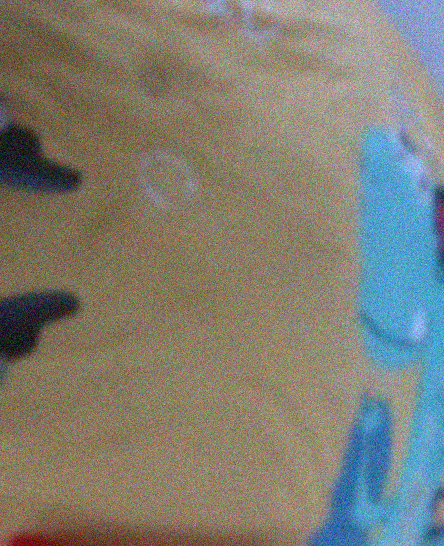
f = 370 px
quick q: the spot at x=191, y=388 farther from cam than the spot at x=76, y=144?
yes
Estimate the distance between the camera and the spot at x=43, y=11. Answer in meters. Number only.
0.173
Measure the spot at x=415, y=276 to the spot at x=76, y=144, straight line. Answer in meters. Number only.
0.456
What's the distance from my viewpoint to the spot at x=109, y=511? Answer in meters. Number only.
0.176
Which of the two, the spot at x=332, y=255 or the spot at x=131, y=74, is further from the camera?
spot at x=332, y=255
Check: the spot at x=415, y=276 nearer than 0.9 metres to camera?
yes
